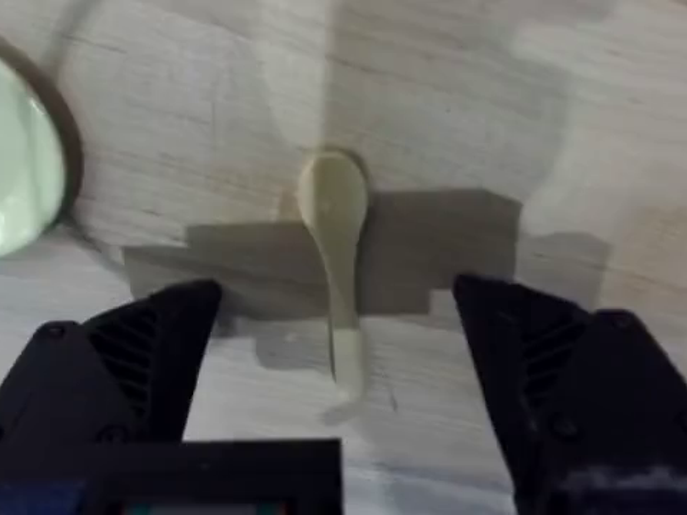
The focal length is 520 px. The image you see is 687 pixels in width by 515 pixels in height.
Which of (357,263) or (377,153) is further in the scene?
(357,263)

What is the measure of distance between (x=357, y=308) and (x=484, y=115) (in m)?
0.089

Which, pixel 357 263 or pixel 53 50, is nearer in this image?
pixel 53 50

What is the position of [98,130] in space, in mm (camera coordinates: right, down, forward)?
(-83, -43, 174)

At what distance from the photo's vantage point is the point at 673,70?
175 mm

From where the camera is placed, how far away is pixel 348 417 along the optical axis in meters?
0.243

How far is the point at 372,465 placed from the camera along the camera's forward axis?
260mm

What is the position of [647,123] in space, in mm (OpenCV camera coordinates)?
(105, -46, 183)

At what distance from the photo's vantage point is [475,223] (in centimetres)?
19.9

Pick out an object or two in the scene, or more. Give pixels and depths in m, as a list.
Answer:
- wooden spoon [338,249]: 0.197 m

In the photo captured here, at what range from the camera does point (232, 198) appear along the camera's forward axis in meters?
0.189

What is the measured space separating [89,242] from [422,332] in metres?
0.137

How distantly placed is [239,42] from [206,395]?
150 mm

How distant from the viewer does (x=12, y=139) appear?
0.170m

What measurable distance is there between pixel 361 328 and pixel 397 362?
0.081 ft

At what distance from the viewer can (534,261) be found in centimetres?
20.8

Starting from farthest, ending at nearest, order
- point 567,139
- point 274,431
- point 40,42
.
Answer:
point 274,431
point 567,139
point 40,42

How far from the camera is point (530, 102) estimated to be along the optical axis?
0.582 ft
